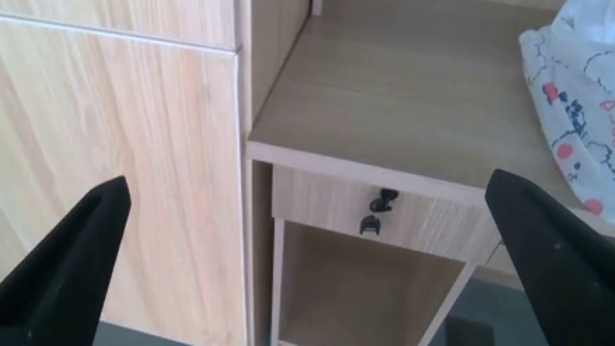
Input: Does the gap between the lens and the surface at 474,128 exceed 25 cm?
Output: Yep.
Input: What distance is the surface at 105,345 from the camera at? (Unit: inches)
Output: About 40.6 in.
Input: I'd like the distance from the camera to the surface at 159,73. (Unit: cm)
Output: About 50.4 cm.
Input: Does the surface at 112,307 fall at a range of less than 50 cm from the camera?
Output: Nope.
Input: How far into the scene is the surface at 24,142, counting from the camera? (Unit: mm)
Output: About 630 mm.
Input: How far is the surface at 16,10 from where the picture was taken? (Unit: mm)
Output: About 486 mm.
